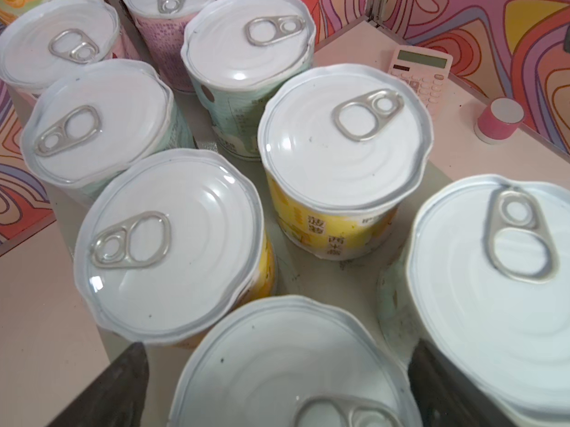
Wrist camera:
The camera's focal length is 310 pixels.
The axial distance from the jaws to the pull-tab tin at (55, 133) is 3.4in.
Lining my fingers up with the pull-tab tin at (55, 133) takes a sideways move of 4.2in left.
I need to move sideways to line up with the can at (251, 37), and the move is 0.5in left.
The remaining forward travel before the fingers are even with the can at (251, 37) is 4.9in.
